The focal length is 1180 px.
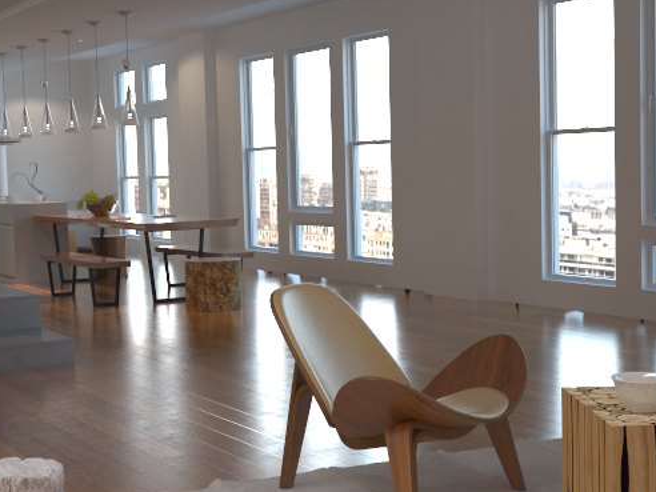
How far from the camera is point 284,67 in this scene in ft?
40.3

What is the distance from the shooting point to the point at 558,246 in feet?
30.3

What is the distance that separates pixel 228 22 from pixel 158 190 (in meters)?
3.26

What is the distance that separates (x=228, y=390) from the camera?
6.11 m

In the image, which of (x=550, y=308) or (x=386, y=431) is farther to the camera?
(x=550, y=308)

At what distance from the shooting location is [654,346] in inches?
288

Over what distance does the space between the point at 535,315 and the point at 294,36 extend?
4.62m

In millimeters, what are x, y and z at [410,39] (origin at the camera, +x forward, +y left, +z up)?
(10494, -708, 1808)

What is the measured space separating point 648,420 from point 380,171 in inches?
325

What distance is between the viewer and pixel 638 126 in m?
8.41

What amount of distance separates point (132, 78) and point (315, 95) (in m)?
4.62

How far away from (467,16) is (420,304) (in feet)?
7.65

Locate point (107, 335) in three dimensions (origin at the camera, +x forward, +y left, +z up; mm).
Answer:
(8176, 1543, -627)

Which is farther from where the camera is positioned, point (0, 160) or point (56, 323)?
point (0, 160)

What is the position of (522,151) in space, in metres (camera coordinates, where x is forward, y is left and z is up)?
(9.39, -1.49, 0.73)

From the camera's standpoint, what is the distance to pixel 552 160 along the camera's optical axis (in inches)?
363

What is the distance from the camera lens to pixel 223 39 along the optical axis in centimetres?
1339

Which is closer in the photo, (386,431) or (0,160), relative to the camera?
(386,431)

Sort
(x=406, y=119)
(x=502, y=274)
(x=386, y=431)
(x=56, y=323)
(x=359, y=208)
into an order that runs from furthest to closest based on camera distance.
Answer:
(x=359, y=208), (x=406, y=119), (x=502, y=274), (x=56, y=323), (x=386, y=431)

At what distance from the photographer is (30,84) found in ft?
53.8

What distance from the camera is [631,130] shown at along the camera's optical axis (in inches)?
333

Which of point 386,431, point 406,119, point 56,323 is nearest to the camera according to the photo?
point 386,431

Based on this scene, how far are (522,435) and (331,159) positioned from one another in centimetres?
701
